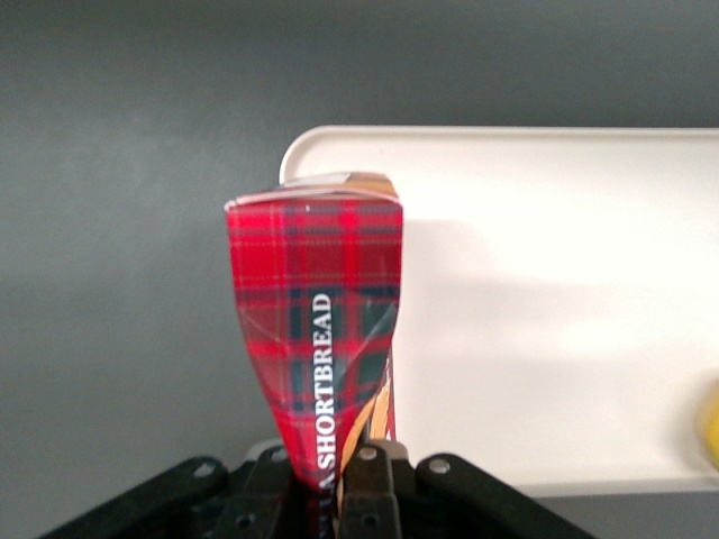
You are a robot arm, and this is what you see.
The distance from the camera to the red cookie box at [320, 337] comes out to 10 centimetres.
As the crow flies, pixel [561, 434] to the red cookie box at [320, 337] is 30 centimetres.
Pixel [561, 434] is at a depth of 33 centimetres.
Looking through the camera, pixel [653, 120] is about 31 centimetres away.
Pixel [473, 473] lies at roughly 10 centimetres from the camera.
The photo places pixel [627, 211] at a depth of 31 centimetres.
From where the picture was taken, pixel [519, 38] is about 30 centimetres away.
Along the camera's viewing axis, pixel [701, 390] is 33 centimetres out.
